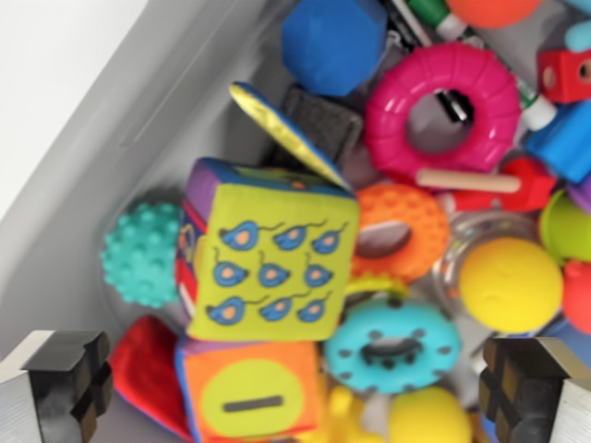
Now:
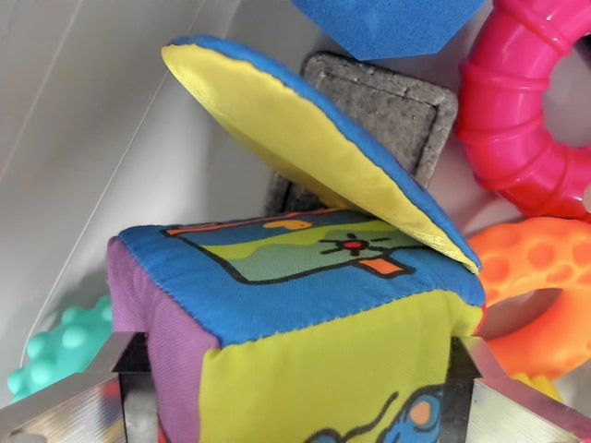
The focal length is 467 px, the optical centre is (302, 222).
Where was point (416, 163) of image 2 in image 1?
[340, 149]
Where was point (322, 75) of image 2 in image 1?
[297, 98]
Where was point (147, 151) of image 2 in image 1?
[195, 124]
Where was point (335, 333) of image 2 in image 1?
[281, 194]
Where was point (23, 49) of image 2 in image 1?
[175, 74]
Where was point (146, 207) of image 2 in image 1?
[188, 155]
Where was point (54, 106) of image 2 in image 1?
[173, 96]
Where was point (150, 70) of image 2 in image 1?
[208, 83]
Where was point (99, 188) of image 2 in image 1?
[168, 140]
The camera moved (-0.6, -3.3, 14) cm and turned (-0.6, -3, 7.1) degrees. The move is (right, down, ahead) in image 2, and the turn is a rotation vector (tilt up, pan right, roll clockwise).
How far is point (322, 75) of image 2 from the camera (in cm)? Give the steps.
Same point in image 1: (297, 98)
Lens distortion: small
With the camera's turn undone = (297, 98) rotated by (0.6, 3, -7.1) degrees = (306, 93)
Shift in y = 93 - 75 = 18 px
Pixels from centre = 93 - 222 = -129 px
Depth = (focal length * move down - pixels from centre * move ahead) / shift = (467 * (-3.3) - (-129) * 14) / 18 = (-1541.1 - (-1806)) / 18 = 264.9 / 18 = 14.7 cm
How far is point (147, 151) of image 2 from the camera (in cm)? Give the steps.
Same point in image 1: (195, 124)
Lens distortion: small
With the camera's turn undone = (195, 124) rotated by (0.6, 3, -7.1) degrees = (209, 132)
Shift in x = 209 - 147 = 62 px
Pixels from centre = 209 - 302 = -93 px
Depth = (focal length * move right - pixels from centre * move ahead) / shift = (467 * (-0.6) - (-93) * 14) / 62 = (-280.2 - (-1302)) / 62 = 1021.8 / 62 = 16.5 cm
